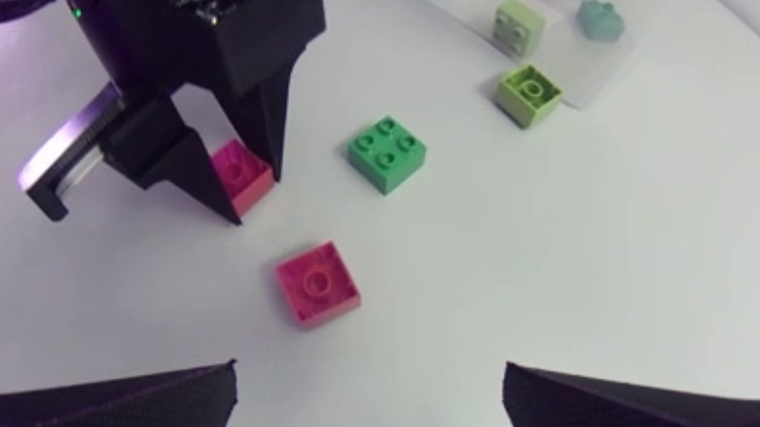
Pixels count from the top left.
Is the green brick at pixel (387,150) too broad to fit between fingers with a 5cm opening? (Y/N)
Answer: N
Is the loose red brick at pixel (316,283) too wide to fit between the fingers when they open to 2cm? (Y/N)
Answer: Y
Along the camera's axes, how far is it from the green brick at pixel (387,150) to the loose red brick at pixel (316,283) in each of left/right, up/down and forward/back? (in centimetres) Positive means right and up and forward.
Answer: [-3.6, -7.1, -2.2]
